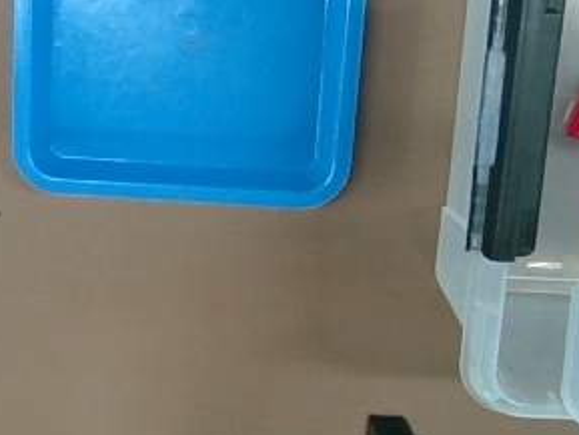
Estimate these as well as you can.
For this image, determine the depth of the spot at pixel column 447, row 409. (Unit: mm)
706 millimeters

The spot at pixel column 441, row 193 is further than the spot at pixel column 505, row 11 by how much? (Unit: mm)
195 millimeters

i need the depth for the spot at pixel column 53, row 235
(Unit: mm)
632 millimeters

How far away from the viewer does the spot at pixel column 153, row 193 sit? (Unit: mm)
609 millimeters

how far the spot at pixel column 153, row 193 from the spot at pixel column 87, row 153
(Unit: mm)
66 millimeters

